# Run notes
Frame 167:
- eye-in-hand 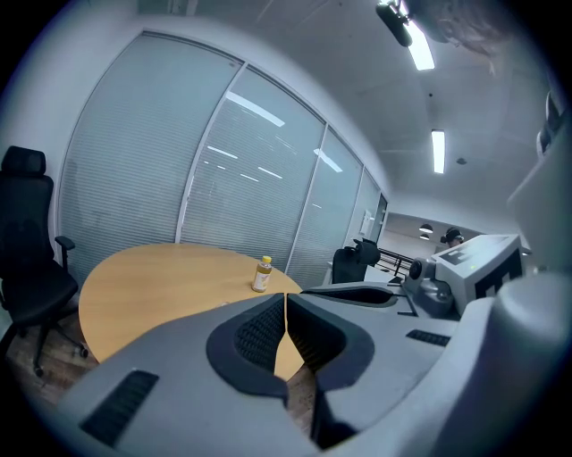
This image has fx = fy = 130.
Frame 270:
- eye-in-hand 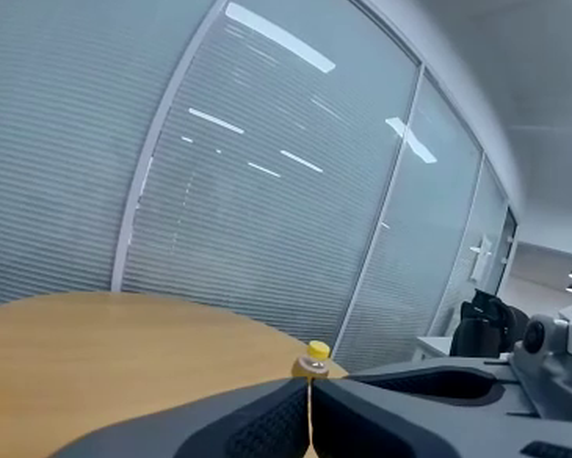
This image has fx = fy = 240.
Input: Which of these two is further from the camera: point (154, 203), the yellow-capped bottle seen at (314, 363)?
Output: point (154, 203)
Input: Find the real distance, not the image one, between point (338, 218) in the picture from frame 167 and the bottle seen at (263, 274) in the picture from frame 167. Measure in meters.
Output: 1.60 m
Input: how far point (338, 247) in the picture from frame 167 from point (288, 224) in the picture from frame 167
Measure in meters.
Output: 1.15 m
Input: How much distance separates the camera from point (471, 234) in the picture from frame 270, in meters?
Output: 1.80 m
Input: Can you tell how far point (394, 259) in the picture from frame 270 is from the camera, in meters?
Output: 1.33 m
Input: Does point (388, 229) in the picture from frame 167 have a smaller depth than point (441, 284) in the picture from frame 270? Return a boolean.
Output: false
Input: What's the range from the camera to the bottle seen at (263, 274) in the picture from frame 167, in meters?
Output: 0.58 m
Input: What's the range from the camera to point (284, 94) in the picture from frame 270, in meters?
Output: 0.92 m
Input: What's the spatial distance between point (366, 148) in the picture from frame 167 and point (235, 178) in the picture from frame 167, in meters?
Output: 2.35 m
